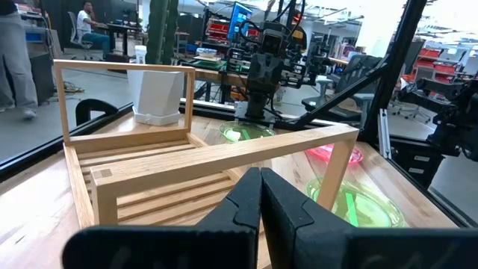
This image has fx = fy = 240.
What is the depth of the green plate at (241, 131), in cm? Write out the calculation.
Physical span ≈ 16.0 cm
Opposite edges: (220, 131), (273, 131)
Span in pixels = 273 − 220 = 53 px
Depth = focal length × physical span / span in pixels = 240 × 16.0 / 53 = 72.5 cm
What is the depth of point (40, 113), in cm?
284.7
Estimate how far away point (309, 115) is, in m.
0.751
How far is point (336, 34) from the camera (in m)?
4.711
